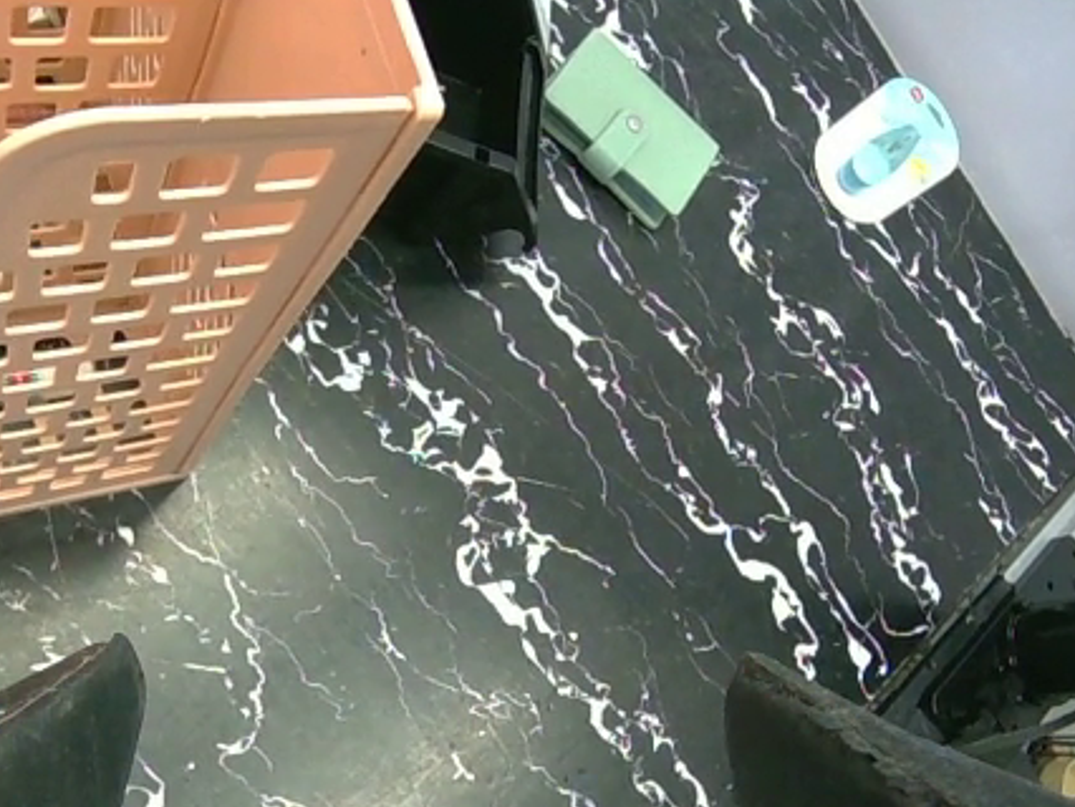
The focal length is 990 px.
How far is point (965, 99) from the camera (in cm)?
73.7
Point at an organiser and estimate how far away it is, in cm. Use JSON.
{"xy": [29, 205], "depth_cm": 18.6}
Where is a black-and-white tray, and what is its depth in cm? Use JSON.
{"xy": [470, 79], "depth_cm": 51.4}
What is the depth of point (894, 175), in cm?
68.6
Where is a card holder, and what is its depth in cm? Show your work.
Location: (629, 155)
Edges: (563, 67), (693, 197)
Apparent size = √((693 - 563)² + (197 - 67)²) = 184 px
Actual size ≈ 10.6 cm
Depth = focal length · actual size / apparent size = 990 · 10.6 / 184 = 57.0 cm
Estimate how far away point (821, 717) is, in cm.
11.1
